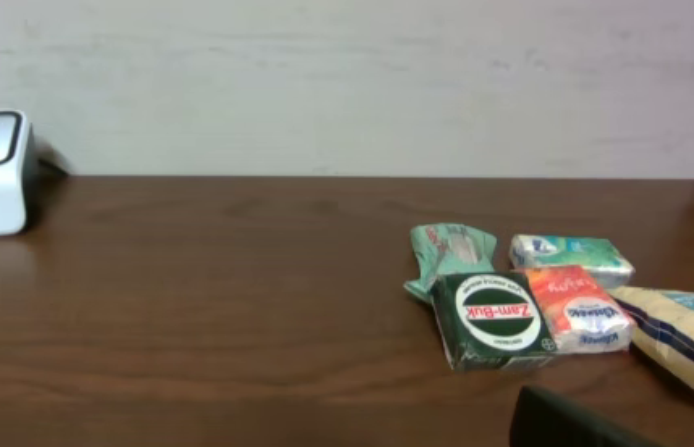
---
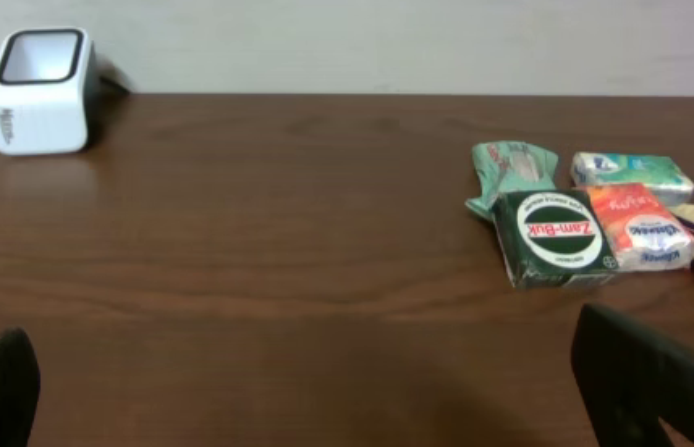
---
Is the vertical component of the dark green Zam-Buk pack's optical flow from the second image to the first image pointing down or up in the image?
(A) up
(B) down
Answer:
B
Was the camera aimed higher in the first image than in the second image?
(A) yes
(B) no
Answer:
A
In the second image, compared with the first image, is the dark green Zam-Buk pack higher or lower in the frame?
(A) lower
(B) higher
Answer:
B
